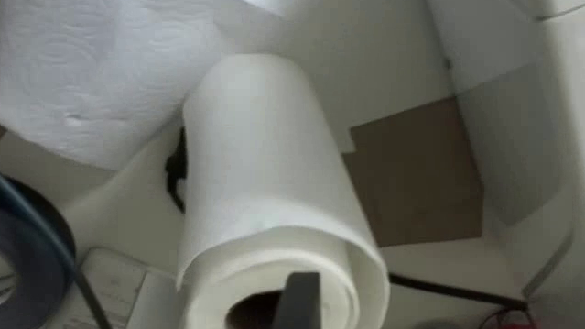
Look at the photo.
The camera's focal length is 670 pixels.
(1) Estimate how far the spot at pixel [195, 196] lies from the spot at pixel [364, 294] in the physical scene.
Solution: 10.5 centimetres
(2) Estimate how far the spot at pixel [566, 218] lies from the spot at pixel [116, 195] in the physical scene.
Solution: 42.1 centimetres
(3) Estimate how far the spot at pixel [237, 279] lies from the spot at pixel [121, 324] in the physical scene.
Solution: 36.0 centimetres
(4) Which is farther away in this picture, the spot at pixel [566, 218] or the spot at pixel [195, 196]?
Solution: The spot at pixel [195, 196]
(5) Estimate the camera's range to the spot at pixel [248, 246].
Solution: 30.6 centimetres
